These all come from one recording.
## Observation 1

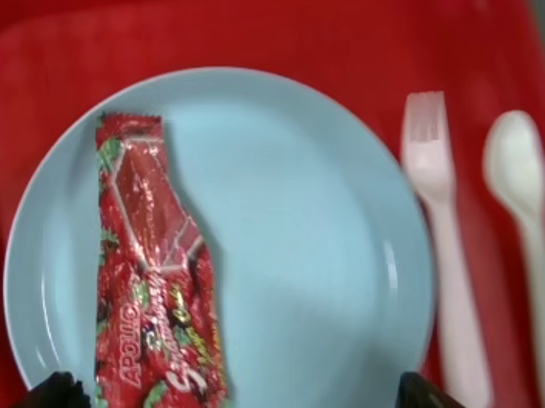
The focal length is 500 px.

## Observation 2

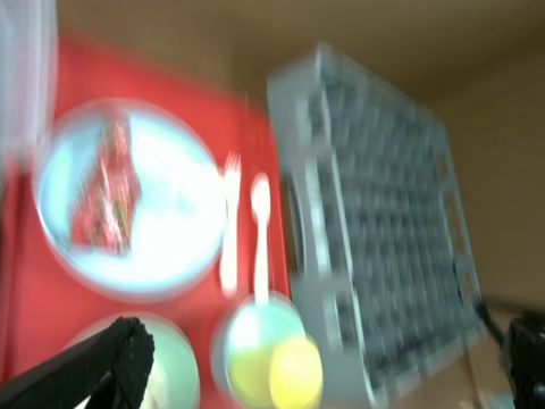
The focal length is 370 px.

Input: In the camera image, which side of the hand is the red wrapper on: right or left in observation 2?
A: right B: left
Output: B: left
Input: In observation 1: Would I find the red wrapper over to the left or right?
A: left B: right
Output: A: left
